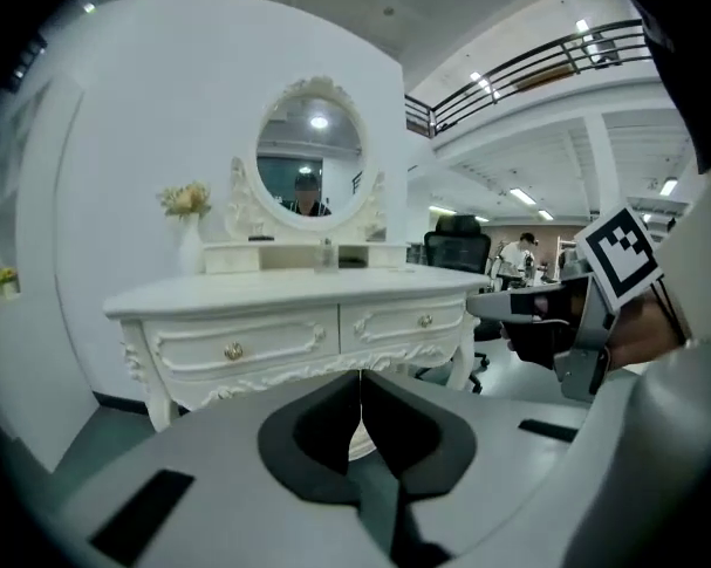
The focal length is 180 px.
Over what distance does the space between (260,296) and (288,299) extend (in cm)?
5.2

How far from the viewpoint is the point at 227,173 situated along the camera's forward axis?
0.534 meters

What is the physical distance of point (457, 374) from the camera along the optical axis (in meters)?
0.571

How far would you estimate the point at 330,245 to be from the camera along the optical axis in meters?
0.471

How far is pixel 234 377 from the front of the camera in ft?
0.944

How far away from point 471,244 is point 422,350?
1219 mm

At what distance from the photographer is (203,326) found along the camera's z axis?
0.251 metres

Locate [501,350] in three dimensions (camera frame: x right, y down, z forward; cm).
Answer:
(124.9, 57.2, 120.4)

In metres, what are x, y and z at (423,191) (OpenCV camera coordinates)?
(1.788, -2.462, 4.225)

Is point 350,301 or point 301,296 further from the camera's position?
point 350,301

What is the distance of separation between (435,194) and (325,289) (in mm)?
5384

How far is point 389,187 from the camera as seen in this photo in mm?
786

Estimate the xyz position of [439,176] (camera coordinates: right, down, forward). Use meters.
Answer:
(1.894, -2.449, 3.433)

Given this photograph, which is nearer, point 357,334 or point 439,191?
point 357,334

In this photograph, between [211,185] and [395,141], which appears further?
[395,141]

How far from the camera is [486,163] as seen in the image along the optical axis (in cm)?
259.1

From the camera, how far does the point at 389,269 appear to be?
2.038 ft

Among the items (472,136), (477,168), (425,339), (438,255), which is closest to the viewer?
(425,339)

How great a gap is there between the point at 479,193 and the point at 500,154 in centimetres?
189.6

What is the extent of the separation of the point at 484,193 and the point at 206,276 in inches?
216.92

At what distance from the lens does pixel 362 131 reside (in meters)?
0.679

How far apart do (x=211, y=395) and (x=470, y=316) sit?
2.369 feet

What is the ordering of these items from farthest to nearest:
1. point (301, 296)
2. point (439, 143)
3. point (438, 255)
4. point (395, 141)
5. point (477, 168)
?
1. point (477, 168)
2. point (439, 143)
3. point (438, 255)
4. point (395, 141)
5. point (301, 296)
